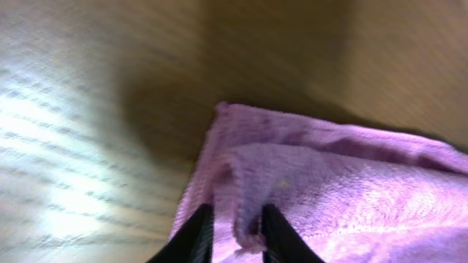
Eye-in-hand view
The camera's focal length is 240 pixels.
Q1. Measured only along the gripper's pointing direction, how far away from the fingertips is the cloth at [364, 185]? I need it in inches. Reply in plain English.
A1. For the fingertips to be even with the cloth at [364, 185], the arm must advance 1.1 in.

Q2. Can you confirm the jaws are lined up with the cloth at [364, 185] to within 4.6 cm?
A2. No.

